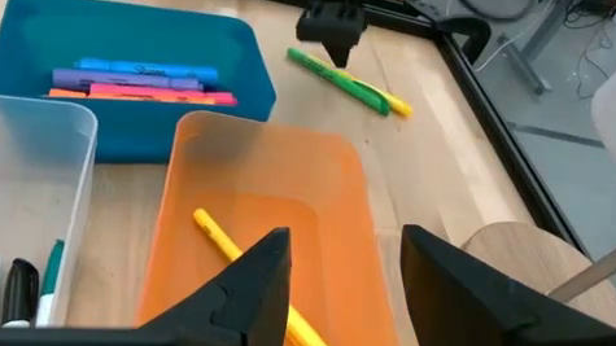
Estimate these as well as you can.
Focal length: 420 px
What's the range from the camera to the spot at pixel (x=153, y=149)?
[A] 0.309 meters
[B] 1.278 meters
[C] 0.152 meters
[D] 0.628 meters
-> A
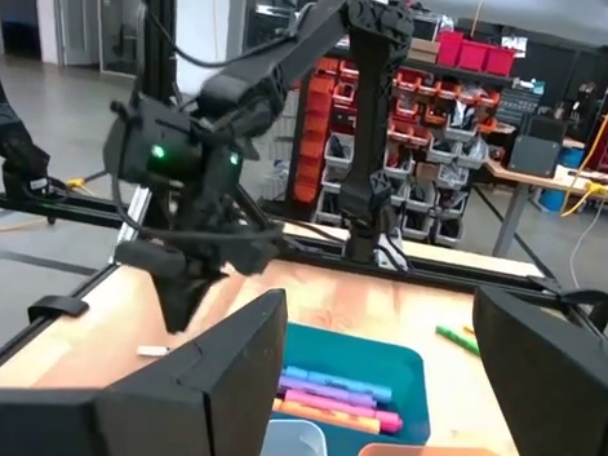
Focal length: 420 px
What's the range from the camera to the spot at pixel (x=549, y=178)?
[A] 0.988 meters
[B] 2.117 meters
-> B
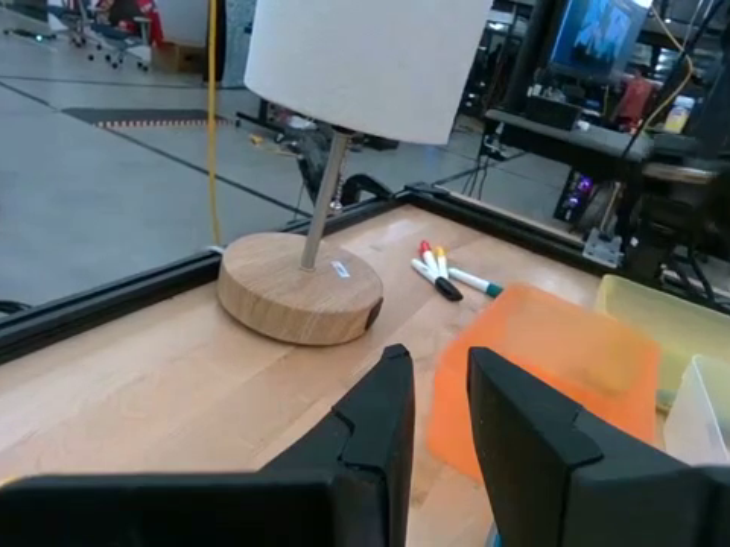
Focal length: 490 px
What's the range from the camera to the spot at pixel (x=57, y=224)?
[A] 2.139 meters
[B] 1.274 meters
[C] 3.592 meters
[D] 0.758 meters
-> A
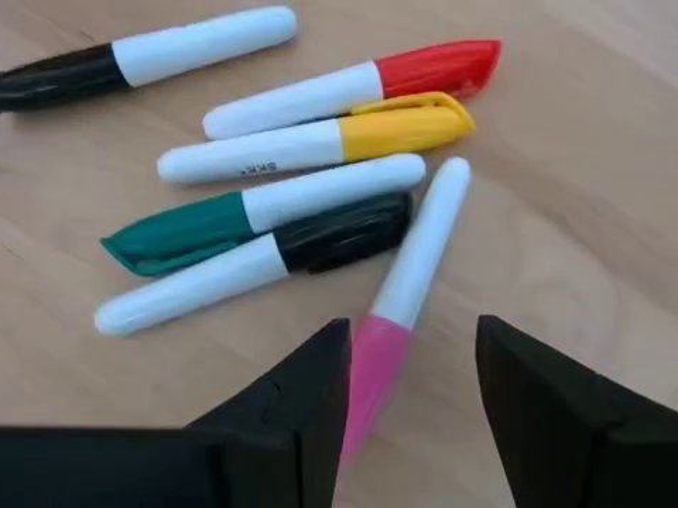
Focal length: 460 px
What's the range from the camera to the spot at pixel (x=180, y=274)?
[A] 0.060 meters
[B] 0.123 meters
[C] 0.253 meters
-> B
